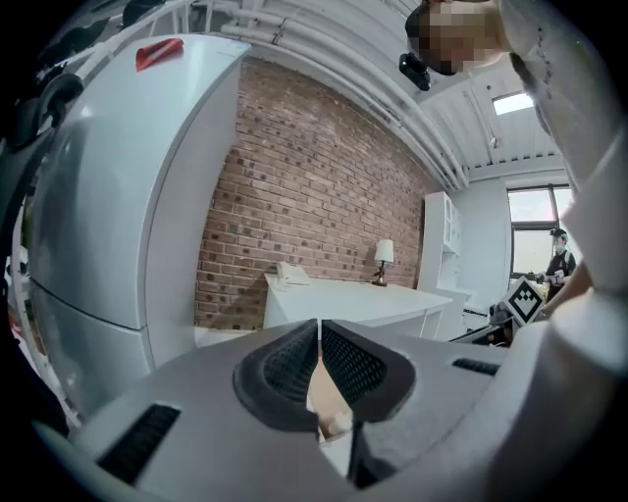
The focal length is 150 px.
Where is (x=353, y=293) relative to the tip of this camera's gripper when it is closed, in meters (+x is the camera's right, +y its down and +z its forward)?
(0.191, 0.184, 0.641)

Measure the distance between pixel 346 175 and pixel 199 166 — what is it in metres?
1.012

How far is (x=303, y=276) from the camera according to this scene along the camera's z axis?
777 mm

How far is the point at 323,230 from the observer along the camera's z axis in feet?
3.375

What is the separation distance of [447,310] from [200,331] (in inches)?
82.09

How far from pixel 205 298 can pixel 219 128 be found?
839 millimetres

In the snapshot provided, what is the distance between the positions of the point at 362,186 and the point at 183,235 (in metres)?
1.253

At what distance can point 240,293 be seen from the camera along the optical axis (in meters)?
0.800

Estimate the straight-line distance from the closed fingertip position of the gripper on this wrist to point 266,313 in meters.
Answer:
0.747

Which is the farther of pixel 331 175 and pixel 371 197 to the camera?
pixel 371 197

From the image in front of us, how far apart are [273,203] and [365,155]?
38.66 inches

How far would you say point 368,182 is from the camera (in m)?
1.216

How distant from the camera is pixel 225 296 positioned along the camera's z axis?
0.758 m

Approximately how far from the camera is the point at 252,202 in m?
0.811

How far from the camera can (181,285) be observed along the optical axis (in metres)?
0.430

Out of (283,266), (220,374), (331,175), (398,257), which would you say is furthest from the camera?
(398,257)

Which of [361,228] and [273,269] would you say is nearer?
[273,269]

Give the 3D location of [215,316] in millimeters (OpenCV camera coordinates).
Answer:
(-591, 398, 730)

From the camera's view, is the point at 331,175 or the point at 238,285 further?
the point at 331,175

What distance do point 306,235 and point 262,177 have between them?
46.1 cm

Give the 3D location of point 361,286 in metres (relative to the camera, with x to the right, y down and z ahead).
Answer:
(0.314, 0.263, 0.979)

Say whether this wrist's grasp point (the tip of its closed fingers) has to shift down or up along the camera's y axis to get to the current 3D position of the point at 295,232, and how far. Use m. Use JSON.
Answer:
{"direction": "up", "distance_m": 0.156}

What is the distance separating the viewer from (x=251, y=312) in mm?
829

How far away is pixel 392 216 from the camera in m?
1.382

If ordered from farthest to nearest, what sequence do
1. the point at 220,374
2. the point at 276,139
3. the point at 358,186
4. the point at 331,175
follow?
the point at 358,186 > the point at 331,175 > the point at 276,139 > the point at 220,374

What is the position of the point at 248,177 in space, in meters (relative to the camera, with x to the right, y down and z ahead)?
(-0.400, -0.423, 0.790)

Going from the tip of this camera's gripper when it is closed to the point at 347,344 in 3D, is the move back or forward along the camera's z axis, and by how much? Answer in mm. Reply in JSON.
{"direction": "back", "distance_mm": 36}
